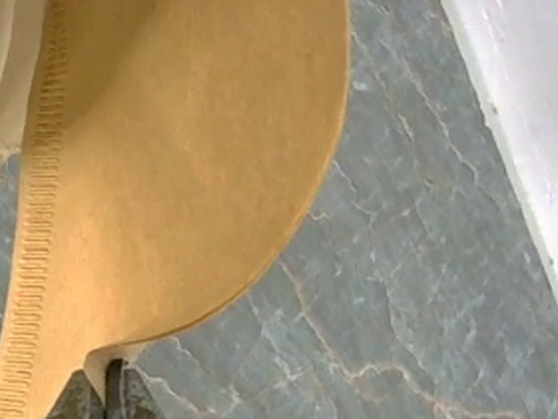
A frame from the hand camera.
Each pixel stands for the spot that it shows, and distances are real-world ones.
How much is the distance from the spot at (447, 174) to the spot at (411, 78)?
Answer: ~6.2 centimetres.
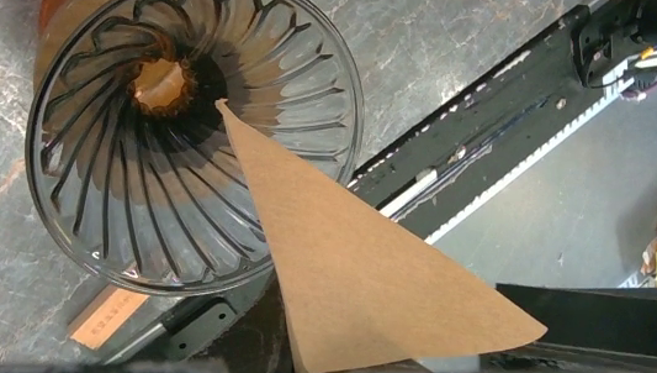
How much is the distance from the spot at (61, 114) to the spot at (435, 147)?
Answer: ~39.2 centimetres.
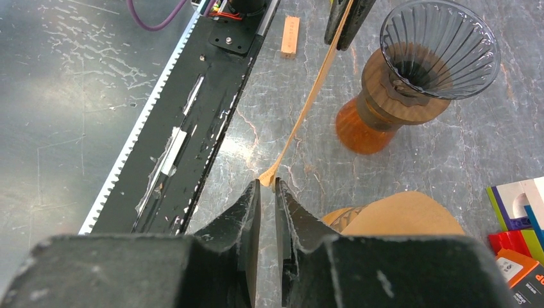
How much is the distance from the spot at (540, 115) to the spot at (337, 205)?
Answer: ~38.3 centimetres.
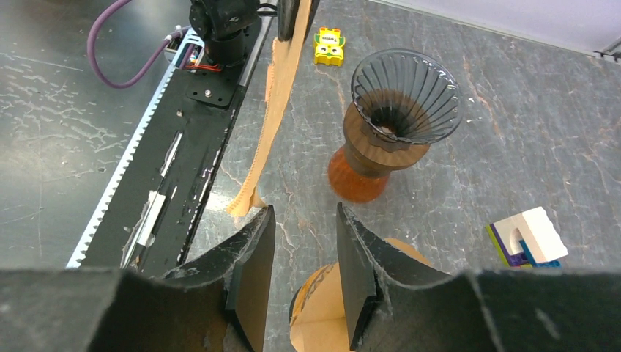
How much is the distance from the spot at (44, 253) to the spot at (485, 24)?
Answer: ~84.0 centimetres.
